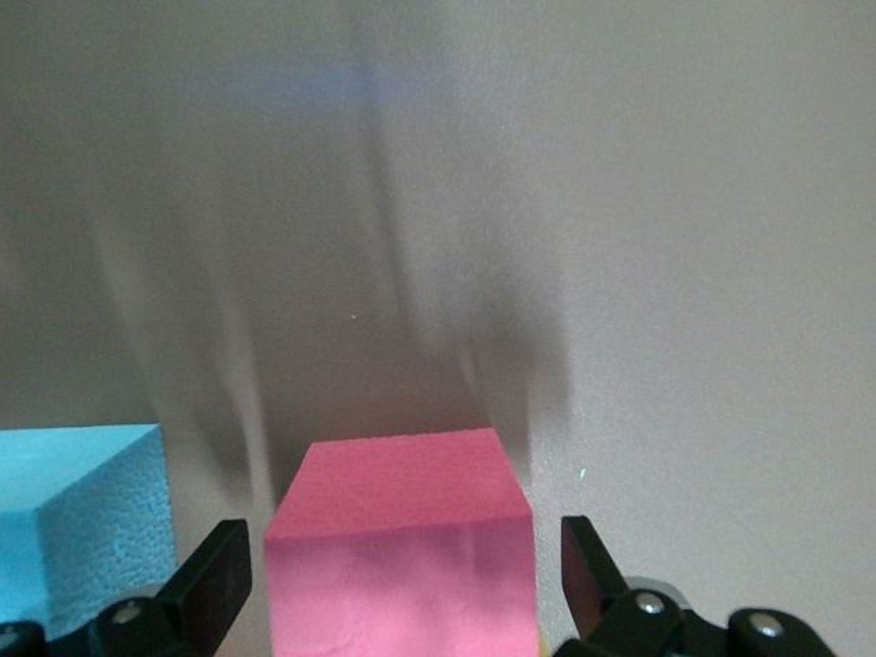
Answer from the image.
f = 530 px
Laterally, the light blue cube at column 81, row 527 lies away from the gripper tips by 7.6 centimetres to the left.
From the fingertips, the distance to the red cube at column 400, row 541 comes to 5.2 centimetres.
